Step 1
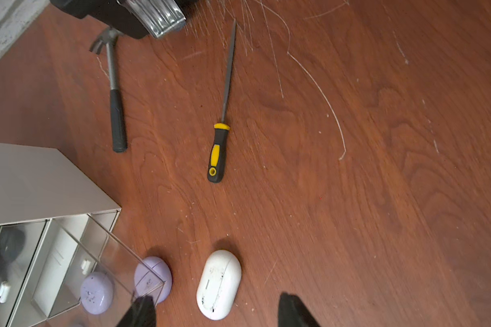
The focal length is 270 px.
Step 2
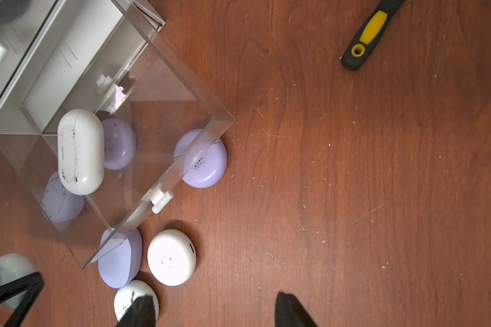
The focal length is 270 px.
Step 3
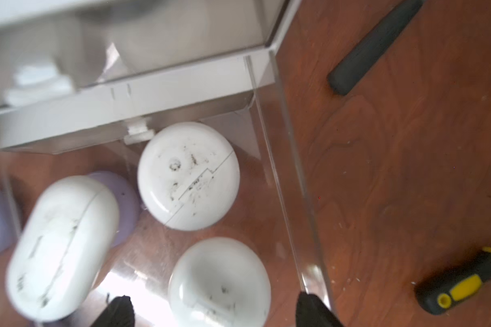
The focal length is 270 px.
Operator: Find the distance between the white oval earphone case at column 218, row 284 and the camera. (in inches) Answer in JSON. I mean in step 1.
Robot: {"answer_in": 10.7}
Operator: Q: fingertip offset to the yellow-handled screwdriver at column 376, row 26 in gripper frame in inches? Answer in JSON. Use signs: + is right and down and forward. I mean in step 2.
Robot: {"right_in": 4.3, "down_in": -3.2, "forward_in": 5.7}
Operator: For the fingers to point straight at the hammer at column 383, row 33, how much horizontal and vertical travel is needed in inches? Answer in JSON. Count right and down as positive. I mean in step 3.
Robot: {"right_in": 4.4, "down_in": -3.0}
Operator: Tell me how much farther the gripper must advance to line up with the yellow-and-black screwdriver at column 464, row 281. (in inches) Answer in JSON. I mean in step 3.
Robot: {"answer_in": 2.5}
